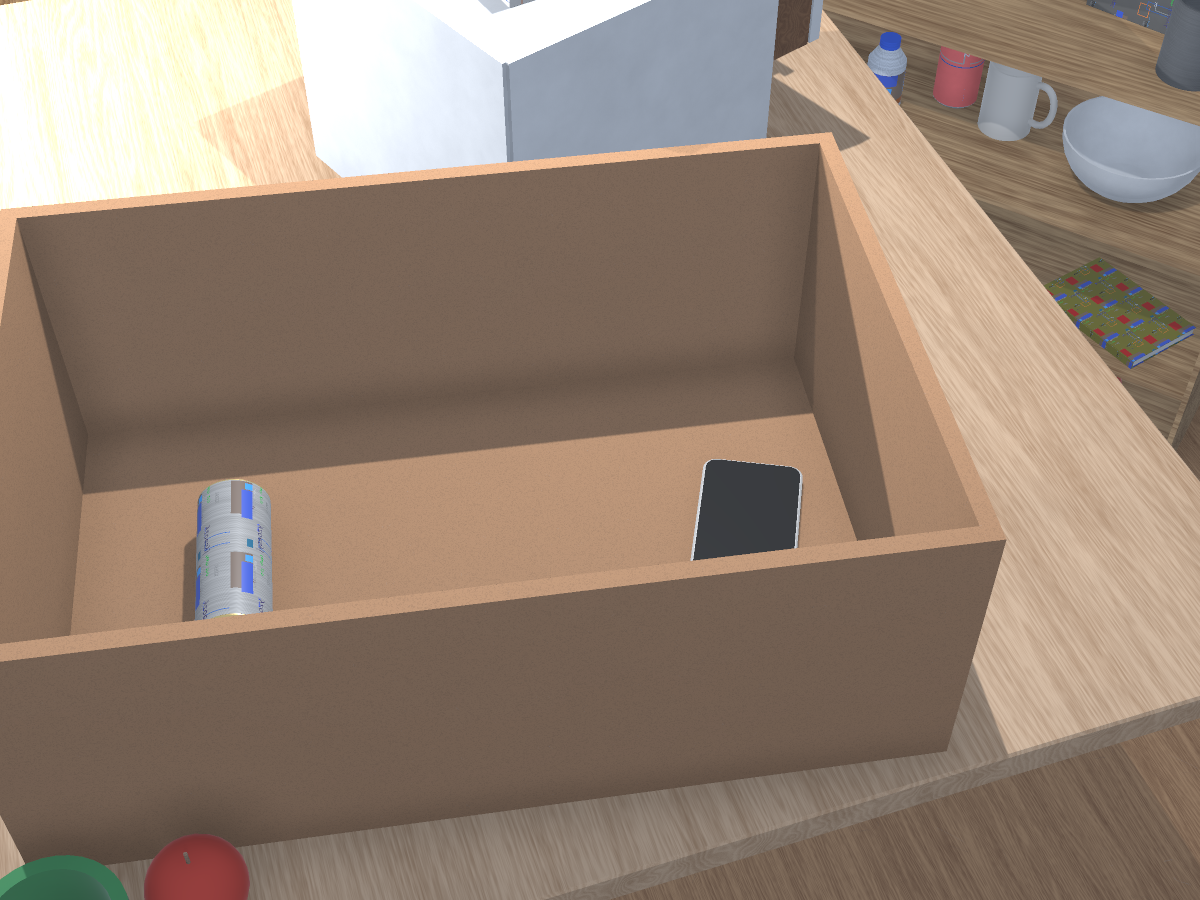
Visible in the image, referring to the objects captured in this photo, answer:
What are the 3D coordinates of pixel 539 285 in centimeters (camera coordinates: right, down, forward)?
(-4.7, -12.7, 124.3)

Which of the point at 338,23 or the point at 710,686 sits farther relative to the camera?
the point at 338,23

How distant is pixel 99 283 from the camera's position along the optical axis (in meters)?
1.176

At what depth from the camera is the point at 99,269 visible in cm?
116.7

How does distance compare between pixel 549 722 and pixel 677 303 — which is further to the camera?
pixel 677 303

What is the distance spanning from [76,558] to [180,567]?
7.8cm

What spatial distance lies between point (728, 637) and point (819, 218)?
1.298 feet

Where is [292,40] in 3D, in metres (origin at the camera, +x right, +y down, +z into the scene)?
(-0.320, -0.427, 1.678)

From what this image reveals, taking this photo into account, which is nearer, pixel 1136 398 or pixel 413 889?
pixel 413 889

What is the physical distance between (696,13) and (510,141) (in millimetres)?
191

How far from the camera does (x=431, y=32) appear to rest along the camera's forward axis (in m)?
1.249

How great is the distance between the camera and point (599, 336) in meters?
1.291

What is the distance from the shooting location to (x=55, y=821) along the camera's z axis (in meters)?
0.980

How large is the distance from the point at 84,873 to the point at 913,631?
0.520 meters

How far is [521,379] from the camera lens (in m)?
1.312

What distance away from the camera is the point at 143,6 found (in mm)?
1724

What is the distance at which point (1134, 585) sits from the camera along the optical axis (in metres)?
1.180
